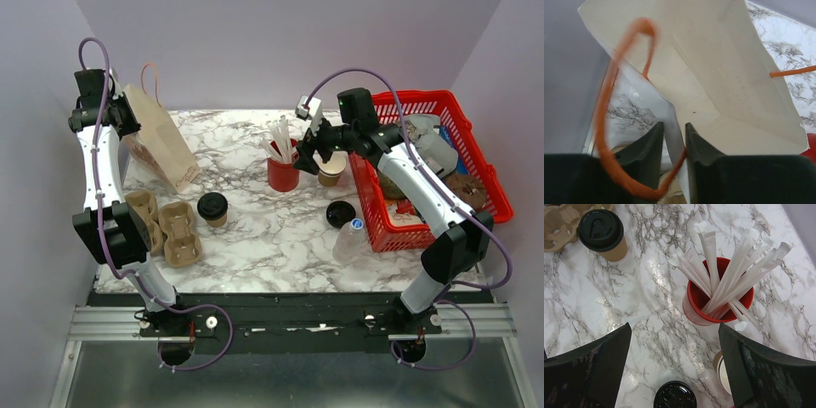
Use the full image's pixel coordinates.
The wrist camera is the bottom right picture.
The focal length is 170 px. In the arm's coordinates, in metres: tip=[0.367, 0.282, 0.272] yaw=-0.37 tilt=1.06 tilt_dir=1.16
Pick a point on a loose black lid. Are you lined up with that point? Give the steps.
Loose black lid: pixel (674, 396)
Spot straight below the gripper: (671, 335)
Gap right in the picture: about 0.006 m
Gap up in the picture: about -0.127 m
Picture right, in the arm's axes = (cos(yaw), sin(yaw)) = (cos(-0.37), sin(-0.37)) = (0.932, -0.362)
Picture up, in the arm's axes = (-sin(yaw), cos(yaw)) = (0.362, 0.932)
Move = gap right * picture right + gap up * picture up = 0.006 * (0.932, -0.362) + (-0.127) * (0.362, 0.932) = (-0.040, -0.121) m
Goal = tip + move = (0.367, 0.282) + (-0.040, -0.121) = (0.327, 0.161) m
Distance to move = sqrt((-0.040)^2 + (-0.121)^2) = 0.127 m
Lined up (within 0.02 m)? 0.127 >= 0.02, so no
